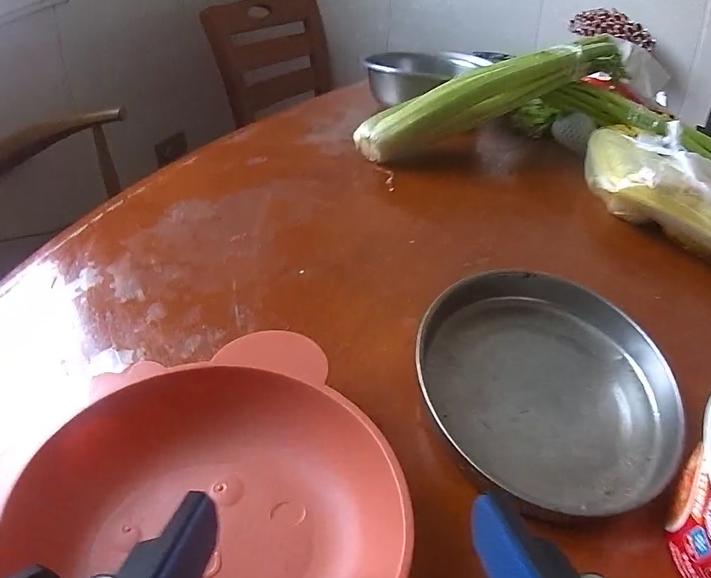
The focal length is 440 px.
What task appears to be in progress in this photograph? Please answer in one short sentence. A gripper appears to be handling or arranging items on a table where dishes and vegetables have been set out.
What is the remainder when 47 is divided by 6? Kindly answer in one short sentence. The remainder is 5.
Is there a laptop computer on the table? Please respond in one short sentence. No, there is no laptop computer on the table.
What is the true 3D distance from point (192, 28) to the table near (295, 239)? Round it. Close to 1.13 meters.
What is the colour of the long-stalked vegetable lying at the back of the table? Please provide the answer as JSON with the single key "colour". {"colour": "green"}
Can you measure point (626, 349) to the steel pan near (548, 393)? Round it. They're about 0.06 meters apart.
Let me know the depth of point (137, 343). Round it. Looks like 0.21 meters.
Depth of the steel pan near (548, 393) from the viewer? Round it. It's 0.19 meters away.
